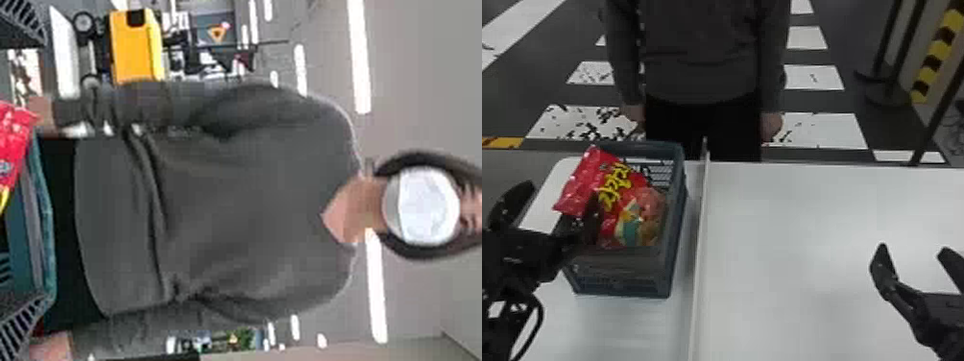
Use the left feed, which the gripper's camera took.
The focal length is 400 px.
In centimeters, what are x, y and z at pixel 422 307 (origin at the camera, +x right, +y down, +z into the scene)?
(151.9, 107.2, 355.3)

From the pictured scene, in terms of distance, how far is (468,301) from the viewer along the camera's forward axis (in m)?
2.945

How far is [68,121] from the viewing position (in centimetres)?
92.0

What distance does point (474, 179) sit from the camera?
2.849ft

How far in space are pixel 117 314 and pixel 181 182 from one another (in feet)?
1.177

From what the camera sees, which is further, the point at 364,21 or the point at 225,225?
the point at 364,21

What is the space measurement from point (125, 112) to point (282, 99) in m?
0.362

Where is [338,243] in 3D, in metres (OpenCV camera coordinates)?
(0.201, 0.132, 0.862)

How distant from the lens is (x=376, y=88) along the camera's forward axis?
3900 mm

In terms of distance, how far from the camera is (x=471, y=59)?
2613mm

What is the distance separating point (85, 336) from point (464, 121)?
2.696 metres

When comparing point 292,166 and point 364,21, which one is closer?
point 292,166

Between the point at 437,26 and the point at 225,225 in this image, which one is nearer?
the point at 225,225

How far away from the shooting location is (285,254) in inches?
33.16

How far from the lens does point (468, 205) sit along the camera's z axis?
849mm

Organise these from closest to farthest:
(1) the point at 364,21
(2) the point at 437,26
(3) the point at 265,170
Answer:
(3) the point at 265,170
(2) the point at 437,26
(1) the point at 364,21

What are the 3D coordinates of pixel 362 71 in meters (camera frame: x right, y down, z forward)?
(1.204, -1.095, 4.087)

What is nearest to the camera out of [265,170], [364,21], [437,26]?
[265,170]

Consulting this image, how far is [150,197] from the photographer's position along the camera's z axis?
838mm

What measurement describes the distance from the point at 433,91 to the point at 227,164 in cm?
269.0

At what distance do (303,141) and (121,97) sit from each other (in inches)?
16.95

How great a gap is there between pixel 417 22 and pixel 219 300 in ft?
9.935

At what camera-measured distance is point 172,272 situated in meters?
0.856
